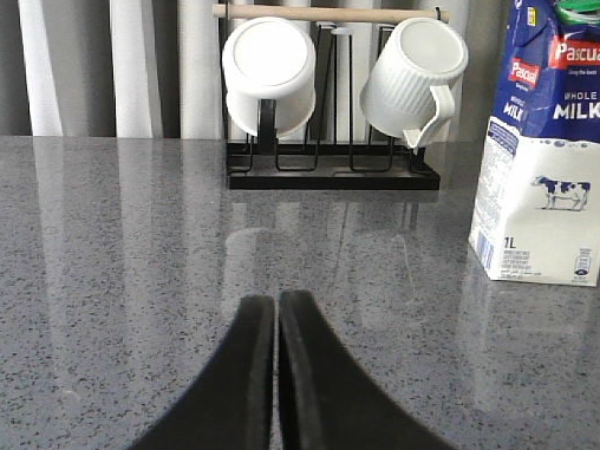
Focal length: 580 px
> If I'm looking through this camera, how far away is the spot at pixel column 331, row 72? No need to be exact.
75 centimeters
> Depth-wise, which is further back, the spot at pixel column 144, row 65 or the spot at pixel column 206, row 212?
the spot at pixel column 144, row 65
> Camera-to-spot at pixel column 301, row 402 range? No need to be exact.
8 centimeters
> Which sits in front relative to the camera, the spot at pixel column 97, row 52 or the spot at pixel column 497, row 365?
the spot at pixel column 497, row 365
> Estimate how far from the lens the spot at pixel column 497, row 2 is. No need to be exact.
78 centimeters
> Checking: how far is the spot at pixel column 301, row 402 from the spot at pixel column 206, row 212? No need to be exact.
46 centimeters
